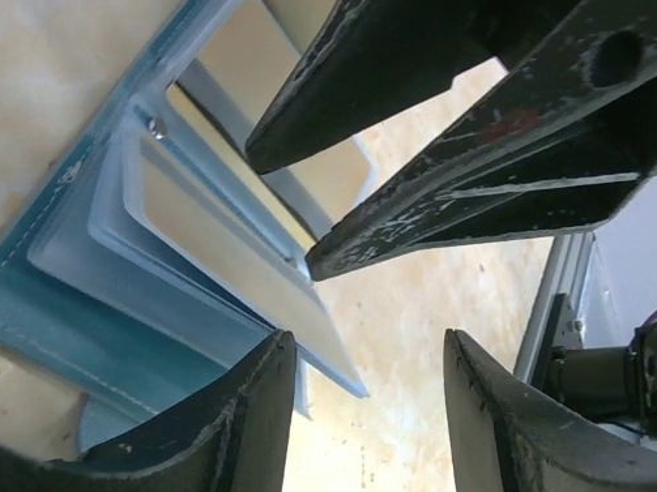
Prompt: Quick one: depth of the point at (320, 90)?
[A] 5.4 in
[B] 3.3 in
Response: A

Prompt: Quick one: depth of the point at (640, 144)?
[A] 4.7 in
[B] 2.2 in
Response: A

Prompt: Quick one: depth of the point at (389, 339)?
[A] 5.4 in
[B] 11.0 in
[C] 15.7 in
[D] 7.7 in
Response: B

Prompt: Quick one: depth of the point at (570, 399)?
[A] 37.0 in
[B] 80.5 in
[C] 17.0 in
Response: C

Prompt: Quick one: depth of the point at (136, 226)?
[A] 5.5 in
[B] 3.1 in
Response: A

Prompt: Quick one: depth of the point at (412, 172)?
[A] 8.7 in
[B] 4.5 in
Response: B

